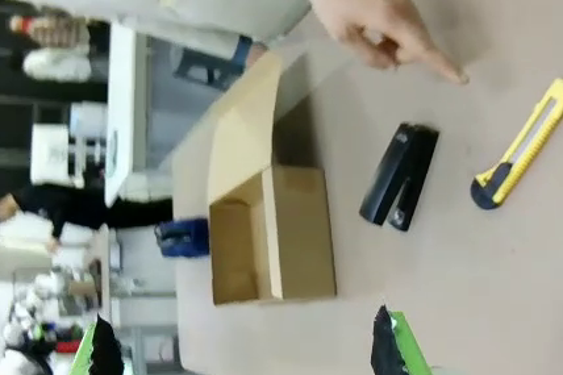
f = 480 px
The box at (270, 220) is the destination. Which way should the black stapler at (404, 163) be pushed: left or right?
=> left
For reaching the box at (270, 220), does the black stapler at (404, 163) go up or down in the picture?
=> down
